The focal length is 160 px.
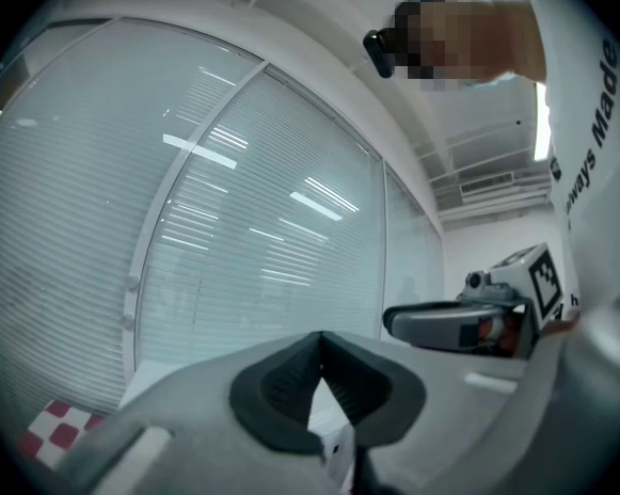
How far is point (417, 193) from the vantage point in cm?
185.6

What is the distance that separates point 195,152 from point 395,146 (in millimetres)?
2059

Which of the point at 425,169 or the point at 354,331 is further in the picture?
the point at 425,169

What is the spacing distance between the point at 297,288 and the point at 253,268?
0.19 metres

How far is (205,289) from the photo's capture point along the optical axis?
42.3 centimetres

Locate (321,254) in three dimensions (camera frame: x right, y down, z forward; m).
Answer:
(0.053, 0.031, 0.725)

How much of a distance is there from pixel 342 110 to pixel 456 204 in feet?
9.94

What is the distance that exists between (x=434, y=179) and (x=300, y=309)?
3.40m

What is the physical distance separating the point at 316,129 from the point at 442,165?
285.7 cm

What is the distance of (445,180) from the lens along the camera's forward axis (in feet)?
7.92

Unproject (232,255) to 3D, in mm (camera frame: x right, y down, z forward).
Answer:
(-251, 25, 489)

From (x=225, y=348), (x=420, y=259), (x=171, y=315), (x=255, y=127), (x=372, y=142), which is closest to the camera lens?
(x=171, y=315)

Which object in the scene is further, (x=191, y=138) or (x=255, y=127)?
(x=255, y=127)

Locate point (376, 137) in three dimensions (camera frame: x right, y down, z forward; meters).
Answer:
(0.641, -1.083, 1.338)

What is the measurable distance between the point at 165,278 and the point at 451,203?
13.305ft

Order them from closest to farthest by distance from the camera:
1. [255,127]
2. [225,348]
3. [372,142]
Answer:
[225,348], [255,127], [372,142]

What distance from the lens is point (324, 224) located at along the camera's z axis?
0.77 meters

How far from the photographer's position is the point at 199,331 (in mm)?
387

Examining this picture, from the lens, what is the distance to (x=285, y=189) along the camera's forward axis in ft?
2.15

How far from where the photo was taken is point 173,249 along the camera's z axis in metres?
0.38

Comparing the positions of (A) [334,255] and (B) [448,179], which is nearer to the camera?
(A) [334,255]

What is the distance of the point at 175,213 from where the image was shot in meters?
0.40

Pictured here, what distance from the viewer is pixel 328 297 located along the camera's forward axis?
71.0 centimetres
